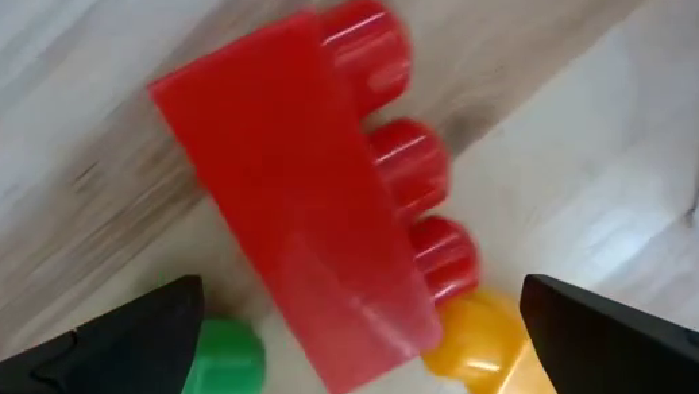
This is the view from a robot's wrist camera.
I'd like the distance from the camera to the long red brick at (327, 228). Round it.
About 10 cm

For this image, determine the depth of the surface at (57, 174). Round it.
About 11 cm

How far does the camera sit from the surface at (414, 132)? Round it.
About 11 cm

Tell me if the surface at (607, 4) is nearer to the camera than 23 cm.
Yes

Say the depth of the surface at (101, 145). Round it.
About 11 cm

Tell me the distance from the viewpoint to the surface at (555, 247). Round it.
About 17 cm

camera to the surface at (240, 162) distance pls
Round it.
About 10 cm

